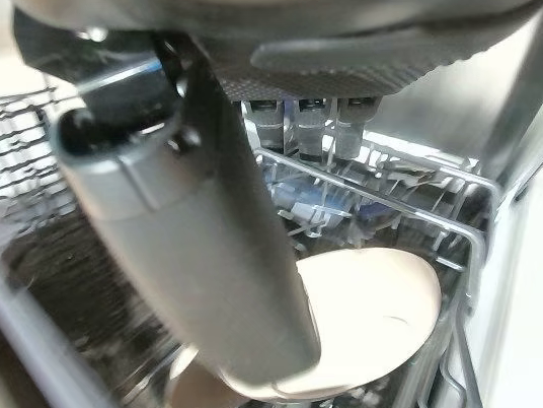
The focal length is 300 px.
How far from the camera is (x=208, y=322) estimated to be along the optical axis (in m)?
0.076

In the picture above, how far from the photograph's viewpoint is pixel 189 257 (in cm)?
6.6

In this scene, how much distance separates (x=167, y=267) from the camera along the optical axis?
0.067m

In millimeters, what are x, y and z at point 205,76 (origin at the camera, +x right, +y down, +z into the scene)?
(-13, -25, 62)

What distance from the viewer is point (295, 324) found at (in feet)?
0.287

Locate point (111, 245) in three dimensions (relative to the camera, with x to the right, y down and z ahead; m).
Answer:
(-0.035, 0.009, 0.069)

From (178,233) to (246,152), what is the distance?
0.081 ft

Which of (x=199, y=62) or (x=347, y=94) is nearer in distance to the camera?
(x=199, y=62)

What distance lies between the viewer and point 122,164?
0.054 meters

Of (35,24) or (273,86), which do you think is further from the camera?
(273,86)

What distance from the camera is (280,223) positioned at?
8.4 cm

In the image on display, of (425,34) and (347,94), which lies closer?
(425,34)

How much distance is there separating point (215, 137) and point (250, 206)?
0.018m

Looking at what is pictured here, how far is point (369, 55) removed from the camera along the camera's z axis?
0.223 feet

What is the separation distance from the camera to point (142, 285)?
0.074 metres

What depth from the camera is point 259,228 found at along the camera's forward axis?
0.074 meters

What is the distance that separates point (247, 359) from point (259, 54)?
8.0 cm

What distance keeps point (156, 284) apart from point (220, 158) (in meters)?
0.032

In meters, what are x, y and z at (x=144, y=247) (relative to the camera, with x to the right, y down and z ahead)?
(-0.026, 0.009, 0.065)

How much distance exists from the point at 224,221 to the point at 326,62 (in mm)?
42

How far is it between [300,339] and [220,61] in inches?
3.05
